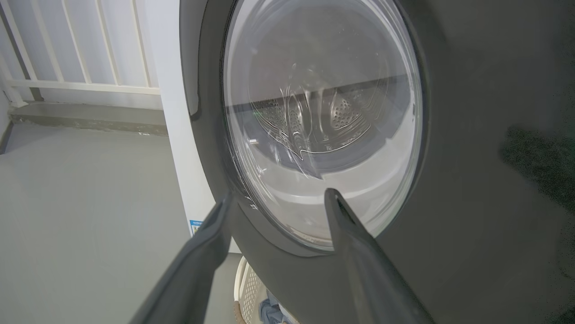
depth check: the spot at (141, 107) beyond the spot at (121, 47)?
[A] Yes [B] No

A

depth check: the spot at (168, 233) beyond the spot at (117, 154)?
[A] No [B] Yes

A

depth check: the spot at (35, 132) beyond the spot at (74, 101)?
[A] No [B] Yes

A

